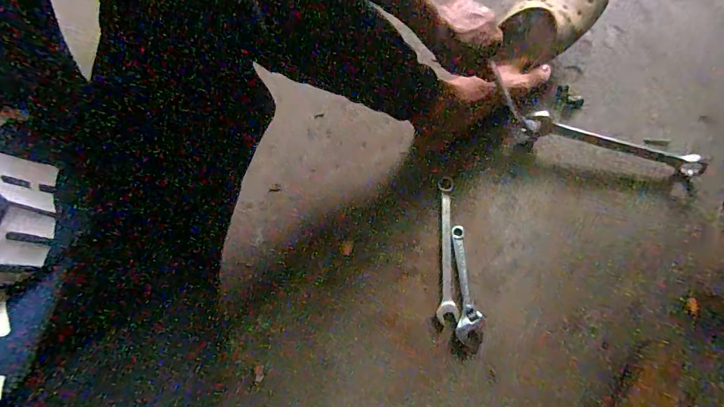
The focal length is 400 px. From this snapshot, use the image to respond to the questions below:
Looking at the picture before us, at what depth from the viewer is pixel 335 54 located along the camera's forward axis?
1.297 ft

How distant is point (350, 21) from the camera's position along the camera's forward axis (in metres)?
0.38

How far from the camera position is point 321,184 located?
0.59m

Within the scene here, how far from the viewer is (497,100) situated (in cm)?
53.5

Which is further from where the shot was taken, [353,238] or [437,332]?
[353,238]

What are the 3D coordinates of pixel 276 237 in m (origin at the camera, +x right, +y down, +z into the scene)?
(-0.119, 0.047, 0.556)

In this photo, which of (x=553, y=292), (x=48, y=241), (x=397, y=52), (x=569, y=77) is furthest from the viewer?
(x=569, y=77)

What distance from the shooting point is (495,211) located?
56.4 cm

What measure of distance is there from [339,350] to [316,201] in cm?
21.4

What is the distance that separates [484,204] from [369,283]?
19.7 centimetres

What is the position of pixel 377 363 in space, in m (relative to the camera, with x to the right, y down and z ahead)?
(0.019, 0.190, 0.471)

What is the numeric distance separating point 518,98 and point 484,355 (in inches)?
13.41

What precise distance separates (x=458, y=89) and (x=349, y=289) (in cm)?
30.2

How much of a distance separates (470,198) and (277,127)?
0.998ft

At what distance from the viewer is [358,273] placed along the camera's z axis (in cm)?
54.7

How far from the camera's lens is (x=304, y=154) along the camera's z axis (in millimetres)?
602

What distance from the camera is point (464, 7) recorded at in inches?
17.03

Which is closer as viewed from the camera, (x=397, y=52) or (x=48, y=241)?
(x=48, y=241)

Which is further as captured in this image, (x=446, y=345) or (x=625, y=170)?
(x=625, y=170)

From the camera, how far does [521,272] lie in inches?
21.37

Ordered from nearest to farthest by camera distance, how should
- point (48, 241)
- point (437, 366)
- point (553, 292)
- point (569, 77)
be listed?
1. point (48, 241)
2. point (437, 366)
3. point (553, 292)
4. point (569, 77)

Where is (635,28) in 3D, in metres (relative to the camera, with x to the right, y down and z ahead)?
(0.469, -0.299, 0.682)

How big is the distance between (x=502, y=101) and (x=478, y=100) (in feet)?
0.11
